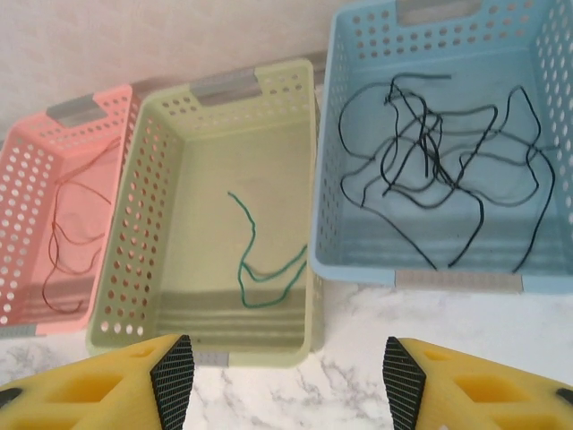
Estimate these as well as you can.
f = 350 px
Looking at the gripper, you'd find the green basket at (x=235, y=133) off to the left in this shot.
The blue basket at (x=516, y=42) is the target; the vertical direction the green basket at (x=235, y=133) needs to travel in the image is up.
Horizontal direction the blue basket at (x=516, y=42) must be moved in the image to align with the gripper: left.
